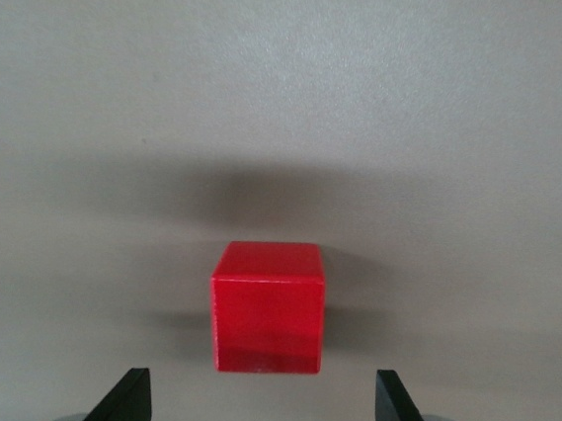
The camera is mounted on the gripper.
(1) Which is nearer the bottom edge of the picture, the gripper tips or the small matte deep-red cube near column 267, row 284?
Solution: The gripper tips.
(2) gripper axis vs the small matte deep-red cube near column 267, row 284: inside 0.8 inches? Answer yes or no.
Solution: No.
